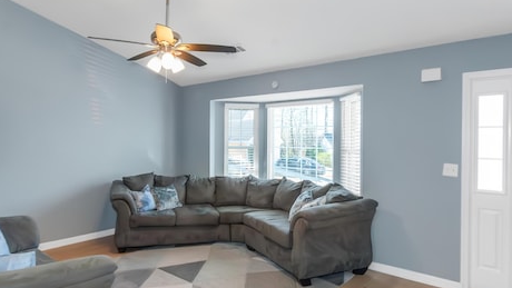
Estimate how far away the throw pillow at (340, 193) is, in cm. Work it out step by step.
Edge pixels: (325, 199), (360, 197)
True size ≈ 38.3 cm
Size in pixels = √((360 - 325)² + (199 - 197)²) = 35 px
Focal length ≈ 320 px
Distance from the camera = focal length · true size / size in pixels = 320 · 38.3 / 35 = 350.2 cm
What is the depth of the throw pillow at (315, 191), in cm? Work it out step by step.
Edge pixels: (302, 193), (331, 182)
True size ≈ 37.5 cm
Size in pixels = √((331 - 302)² + (193 - 182)²) = 31 px
Distance from the camera = focal length · true size / size in pixels = 320 · 37.5 / 31 = 387.1 cm
